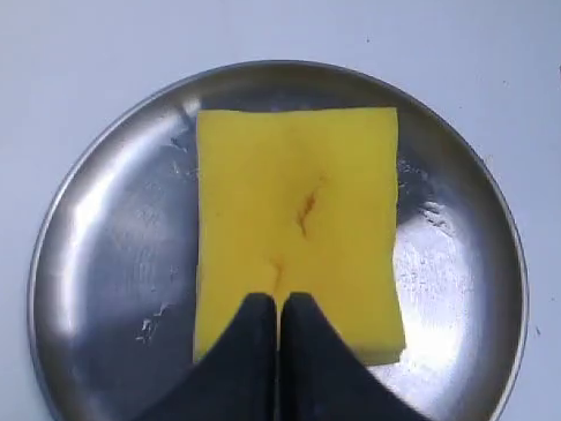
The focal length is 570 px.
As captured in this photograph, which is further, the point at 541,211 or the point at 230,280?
the point at 541,211

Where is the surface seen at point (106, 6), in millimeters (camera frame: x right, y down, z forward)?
(-117, -138, 382)

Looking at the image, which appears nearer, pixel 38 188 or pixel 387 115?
pixel 387 115

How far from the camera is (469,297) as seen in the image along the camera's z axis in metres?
0.304

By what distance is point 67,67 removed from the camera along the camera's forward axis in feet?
1.205

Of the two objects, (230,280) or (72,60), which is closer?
(230,280)

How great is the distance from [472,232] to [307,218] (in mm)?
107

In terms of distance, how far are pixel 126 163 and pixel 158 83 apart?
60 mm

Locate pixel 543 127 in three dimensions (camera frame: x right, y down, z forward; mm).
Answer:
(155, -49, 341)

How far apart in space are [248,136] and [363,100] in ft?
0.316

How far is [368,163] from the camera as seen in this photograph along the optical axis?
0.884 feet

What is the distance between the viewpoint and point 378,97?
0.337 m

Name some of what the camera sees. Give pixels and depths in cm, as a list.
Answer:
- yellow sponge (297,230): 26.0 cm
- silver plate (99,276): 31.8 cm

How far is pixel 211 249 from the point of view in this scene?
254mm

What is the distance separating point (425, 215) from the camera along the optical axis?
1.052ft

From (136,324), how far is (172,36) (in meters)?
0.188

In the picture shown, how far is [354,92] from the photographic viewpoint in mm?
340

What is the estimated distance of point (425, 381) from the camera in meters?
0.291
